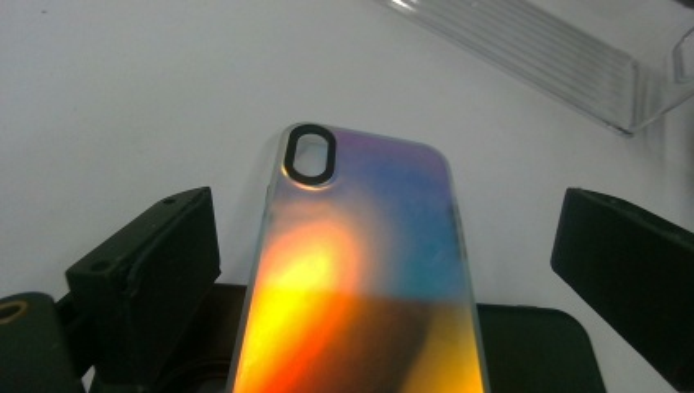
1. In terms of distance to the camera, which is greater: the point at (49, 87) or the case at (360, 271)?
The point at (49, 87) is farther.
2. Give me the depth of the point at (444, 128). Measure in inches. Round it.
The depth is 7 in.
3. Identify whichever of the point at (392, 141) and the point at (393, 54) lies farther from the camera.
The point at (393, 54), by depth.
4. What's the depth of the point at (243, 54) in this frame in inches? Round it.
Its depth is about 7 in.
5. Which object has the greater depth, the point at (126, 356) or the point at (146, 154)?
It's the point at (146, 154).
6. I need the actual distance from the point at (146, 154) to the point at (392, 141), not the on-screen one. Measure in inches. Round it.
Roughly 4 in.
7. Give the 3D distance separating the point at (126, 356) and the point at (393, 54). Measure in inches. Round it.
approx 7 in
